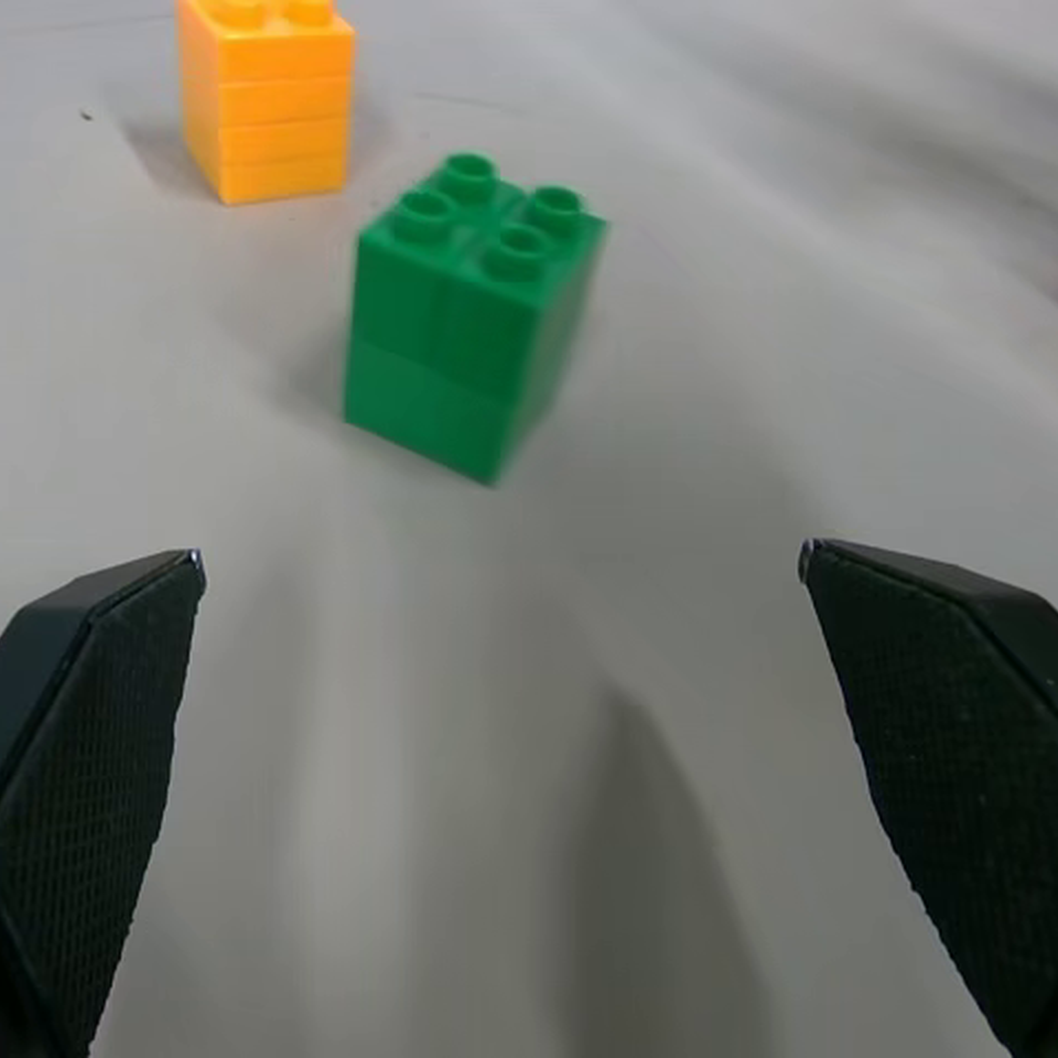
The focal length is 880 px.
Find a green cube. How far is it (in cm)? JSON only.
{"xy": [474, 309], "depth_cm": 13.4}
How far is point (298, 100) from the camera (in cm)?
19.3
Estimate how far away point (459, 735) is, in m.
0.12
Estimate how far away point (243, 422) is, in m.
0.16
